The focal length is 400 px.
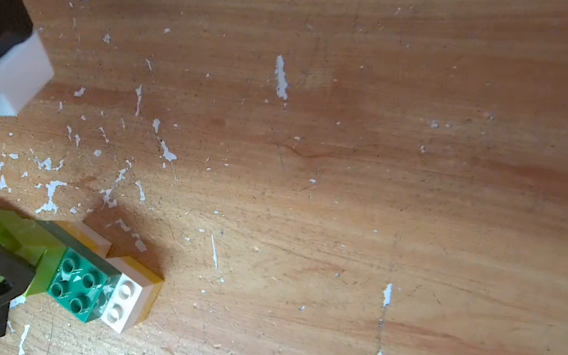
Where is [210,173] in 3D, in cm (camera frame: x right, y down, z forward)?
(-5.1, -0.3, 27.4)

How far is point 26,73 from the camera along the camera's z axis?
14.1 cm

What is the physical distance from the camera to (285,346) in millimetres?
257

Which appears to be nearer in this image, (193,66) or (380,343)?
(380,343)

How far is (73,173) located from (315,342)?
20.5 cm

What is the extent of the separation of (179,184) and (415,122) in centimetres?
14.8

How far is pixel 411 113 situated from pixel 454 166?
0.036 meters

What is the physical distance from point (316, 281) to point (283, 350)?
45mm

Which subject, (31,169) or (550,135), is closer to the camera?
(550,135)

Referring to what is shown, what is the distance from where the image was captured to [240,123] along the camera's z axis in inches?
10.90

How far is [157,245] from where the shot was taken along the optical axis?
27.0 centimetres

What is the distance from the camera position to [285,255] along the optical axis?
0.866 feet

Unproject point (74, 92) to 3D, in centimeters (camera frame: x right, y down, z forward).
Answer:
(-16.3, -6.5, 28.9)

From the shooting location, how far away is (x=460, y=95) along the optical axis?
0.270m

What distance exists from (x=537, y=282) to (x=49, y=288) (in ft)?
0.873

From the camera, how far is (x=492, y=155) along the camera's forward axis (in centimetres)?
26.5

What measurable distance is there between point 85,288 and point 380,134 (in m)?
0.197

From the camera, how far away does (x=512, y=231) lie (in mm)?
259

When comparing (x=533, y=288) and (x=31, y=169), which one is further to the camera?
(x=31, y=169)

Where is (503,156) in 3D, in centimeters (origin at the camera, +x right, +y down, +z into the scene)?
(11.1, -1.0, 26.4)

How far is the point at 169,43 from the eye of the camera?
288 mm
